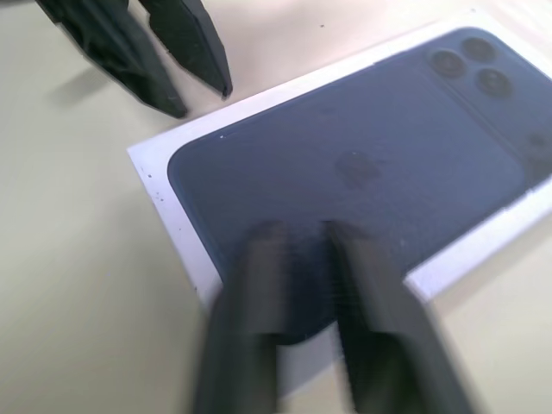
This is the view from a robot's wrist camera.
depth of point [371, 108]
I need it in millimeters. Leave out the unit.
=> 143
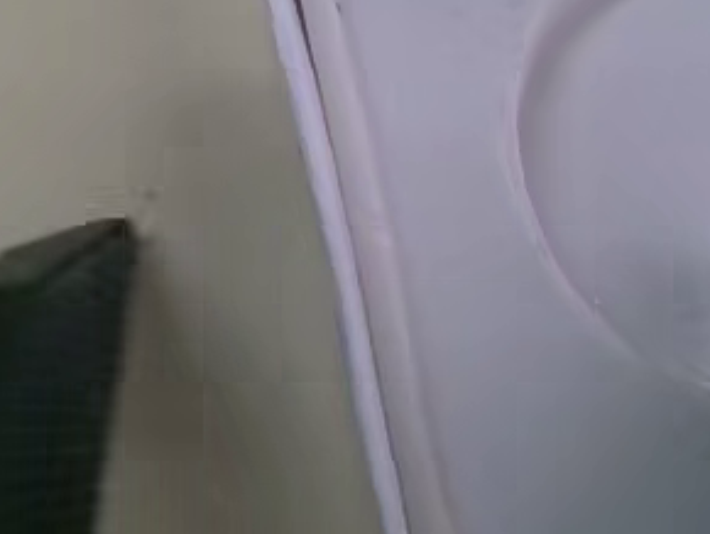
depth of point [116, 319]
I need it in millimeters. Leave out the unit.
=> 91
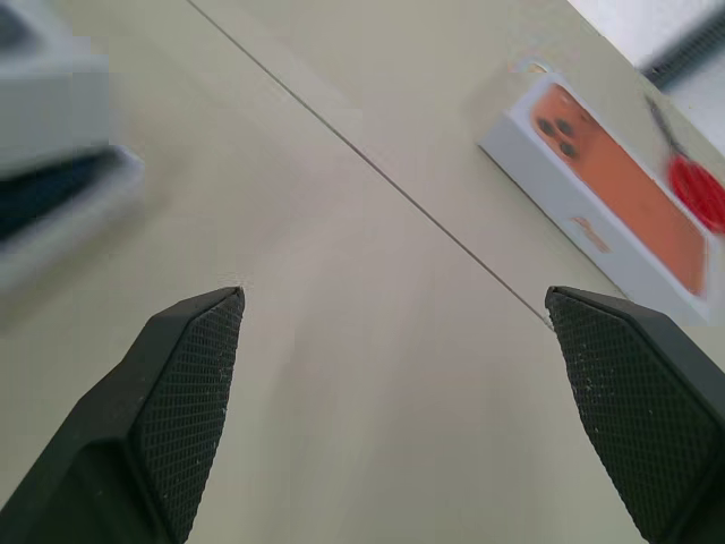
depth of point [615, 236]
I need it in millimeters. Leave out the unit.
=> 290
